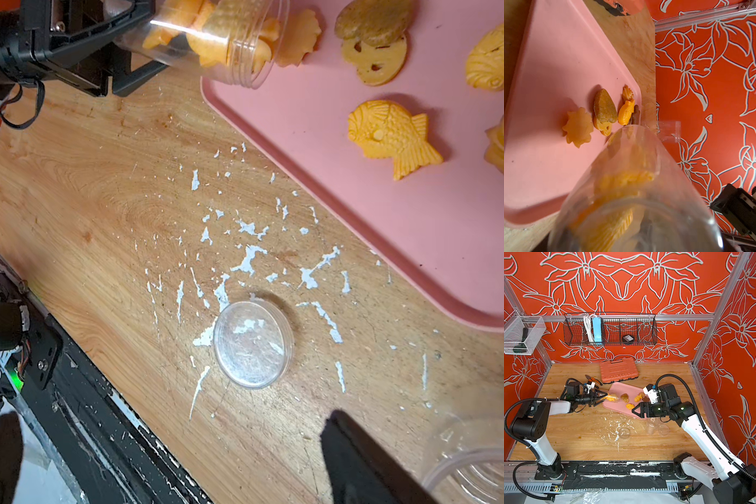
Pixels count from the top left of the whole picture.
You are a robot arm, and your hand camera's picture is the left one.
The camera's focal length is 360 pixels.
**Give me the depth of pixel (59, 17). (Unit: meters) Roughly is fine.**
0.23 m

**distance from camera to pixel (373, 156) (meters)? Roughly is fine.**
0.27 m

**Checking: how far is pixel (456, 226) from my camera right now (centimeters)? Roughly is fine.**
26 cm

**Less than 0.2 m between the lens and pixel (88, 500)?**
no

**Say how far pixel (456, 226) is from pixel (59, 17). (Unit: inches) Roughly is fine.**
12 in

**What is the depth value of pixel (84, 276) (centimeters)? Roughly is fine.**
43 cm

